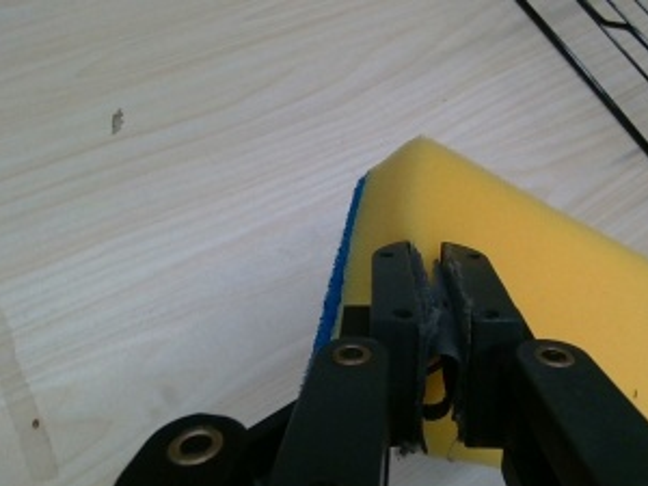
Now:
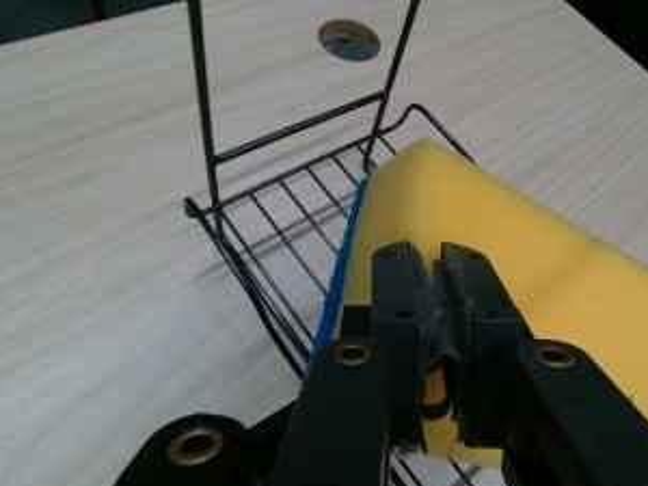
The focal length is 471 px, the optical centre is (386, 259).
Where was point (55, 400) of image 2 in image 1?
[379, 32]
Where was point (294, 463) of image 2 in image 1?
on the gripper
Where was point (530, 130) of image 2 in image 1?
out of view
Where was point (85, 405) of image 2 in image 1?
[399, 38]
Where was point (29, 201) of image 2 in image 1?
out of view
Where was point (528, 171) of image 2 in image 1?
out of view
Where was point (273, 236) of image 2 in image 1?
out of view
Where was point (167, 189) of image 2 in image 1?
out of view
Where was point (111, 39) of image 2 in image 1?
out of view
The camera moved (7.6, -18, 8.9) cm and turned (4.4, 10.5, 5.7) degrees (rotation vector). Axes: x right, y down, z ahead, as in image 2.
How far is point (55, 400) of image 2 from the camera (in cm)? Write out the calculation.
Same point in image 1: (379, 32)
Lens distortion: small
Without the rotation = (379, 32) rotated by (-4.4, -10.5, -5.7) degrees = (272, 76)
Disparity in y = 76 - 400 = -324 px
Pixels from centre = 76 - 259 = -183 px
Depth = (focal length × move down - pixels from centre × move ahead) / disparity = (471 × (-18) - (-183) × 8.9) / (-324) = (-8478 - (-1628.7)) / (-324) = -6849.3 / (-324) = 21.1 cm
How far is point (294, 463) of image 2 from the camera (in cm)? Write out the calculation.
Same point in image 1: it moves with the camera, so can't triangulate
Estimated depth ≈ 5.2 cm
